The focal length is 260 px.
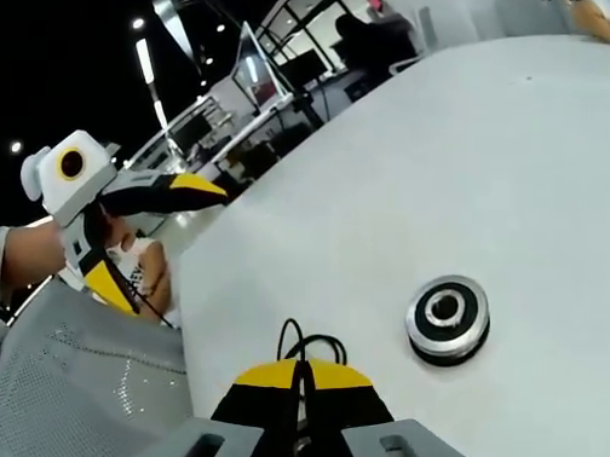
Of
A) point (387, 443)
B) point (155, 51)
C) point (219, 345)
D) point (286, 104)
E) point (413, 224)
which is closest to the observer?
point (387, 443)

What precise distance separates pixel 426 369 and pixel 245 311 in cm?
16.9

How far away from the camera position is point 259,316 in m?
0.21

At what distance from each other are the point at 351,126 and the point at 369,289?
0.41m

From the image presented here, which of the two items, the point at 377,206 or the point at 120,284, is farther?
the point at 377,206

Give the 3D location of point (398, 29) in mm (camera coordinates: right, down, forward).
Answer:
(779, -1651, 1536)

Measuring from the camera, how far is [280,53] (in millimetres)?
3576

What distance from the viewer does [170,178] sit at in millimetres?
185

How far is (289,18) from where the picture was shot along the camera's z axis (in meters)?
2.93

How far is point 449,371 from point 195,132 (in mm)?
3596

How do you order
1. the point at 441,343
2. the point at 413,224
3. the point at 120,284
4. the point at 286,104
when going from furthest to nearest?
the point at 286,104 > the point at 413,224 > the point at 120,284 > the point at 441,343

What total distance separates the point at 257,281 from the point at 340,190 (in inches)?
5.52

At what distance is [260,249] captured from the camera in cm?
30.0

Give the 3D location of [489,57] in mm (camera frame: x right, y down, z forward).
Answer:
(451, -420, 394)

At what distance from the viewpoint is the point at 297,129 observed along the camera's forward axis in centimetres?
224.8

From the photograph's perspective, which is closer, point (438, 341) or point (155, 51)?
point (438, 341)

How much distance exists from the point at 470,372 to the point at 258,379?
0.09 m

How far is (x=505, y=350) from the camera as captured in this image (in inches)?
3.19

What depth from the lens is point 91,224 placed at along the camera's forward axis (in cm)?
16.6

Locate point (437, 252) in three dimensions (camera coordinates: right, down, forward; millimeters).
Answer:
(87, 15, 151)

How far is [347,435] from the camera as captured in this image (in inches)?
1.88

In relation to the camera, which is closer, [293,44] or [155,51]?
[155,51]

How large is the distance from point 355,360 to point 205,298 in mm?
224
